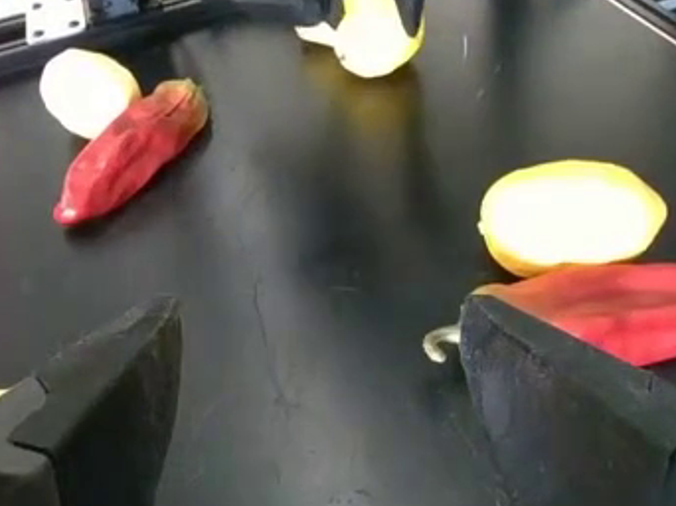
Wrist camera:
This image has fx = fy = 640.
[request] In a horizontally flipped copy of this photo, is the red chili seen at [159, 123] to the left or right of the lemon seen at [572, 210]?
1) right
2) left
[reply] 1
[request] Which direction, right or left, must x grow across the image so that the lemon gets a larger x than the red chili seen at [159, 123]?
1) right
2) left
[reply] 1
[request] Looking from the bottom of the picture upward, is the lemon seen later than the red chili seen at [159, 123]?
1) yes
2) no
[reply] 2
